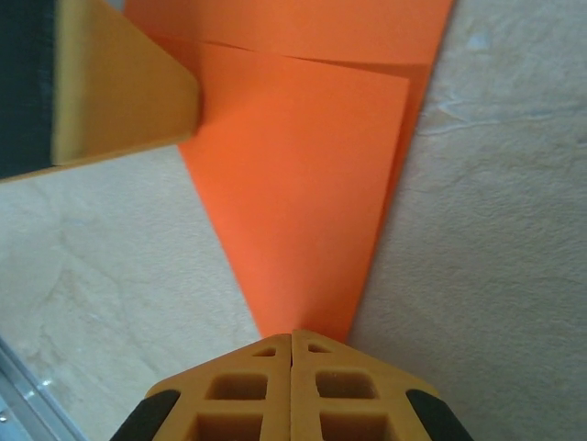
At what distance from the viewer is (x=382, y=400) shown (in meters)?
0.061

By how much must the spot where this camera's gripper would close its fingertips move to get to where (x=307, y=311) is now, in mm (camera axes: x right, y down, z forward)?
(4, -9, 2)

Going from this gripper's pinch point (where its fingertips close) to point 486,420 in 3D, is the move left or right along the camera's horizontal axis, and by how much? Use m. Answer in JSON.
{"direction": "right", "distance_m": 0.042}

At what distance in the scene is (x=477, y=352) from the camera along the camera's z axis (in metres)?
0.075

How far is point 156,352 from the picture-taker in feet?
0.487

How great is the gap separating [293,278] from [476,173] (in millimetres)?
51

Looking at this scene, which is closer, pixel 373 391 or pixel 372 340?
pixel 373 391

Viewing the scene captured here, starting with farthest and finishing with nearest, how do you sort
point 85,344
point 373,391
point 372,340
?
point 85,344, point 372,340, point 373,391

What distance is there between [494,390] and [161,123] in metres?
0.097

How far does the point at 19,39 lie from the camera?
6.5cm

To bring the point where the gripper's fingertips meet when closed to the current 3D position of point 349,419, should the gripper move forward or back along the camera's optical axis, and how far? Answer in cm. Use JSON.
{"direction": "back", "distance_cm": 3.5}

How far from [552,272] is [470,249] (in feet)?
0.046

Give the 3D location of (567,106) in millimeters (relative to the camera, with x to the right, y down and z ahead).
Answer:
(45, -18, 58)

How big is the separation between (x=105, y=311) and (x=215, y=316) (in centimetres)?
7.6

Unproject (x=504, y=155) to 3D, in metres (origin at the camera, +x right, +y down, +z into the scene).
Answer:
(0.039, -0.011, 0.065)

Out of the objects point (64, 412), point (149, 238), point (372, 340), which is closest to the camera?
point (372, 340)

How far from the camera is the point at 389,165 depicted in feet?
0.249

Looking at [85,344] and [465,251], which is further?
[85,344]

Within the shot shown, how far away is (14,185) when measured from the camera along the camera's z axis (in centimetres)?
19.2

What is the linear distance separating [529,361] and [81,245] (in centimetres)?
17.2

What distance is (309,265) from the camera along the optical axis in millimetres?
92

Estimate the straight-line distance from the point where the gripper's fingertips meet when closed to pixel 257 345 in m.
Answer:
0.015

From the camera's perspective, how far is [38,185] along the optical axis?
17.5 cm

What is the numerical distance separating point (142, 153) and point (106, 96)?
0.051 metres

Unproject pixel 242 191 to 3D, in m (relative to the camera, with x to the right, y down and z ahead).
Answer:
(-0.013, -0.007, 0.100)

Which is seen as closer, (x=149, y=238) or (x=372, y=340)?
(x=372, y=340)

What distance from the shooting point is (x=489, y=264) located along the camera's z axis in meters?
0.070
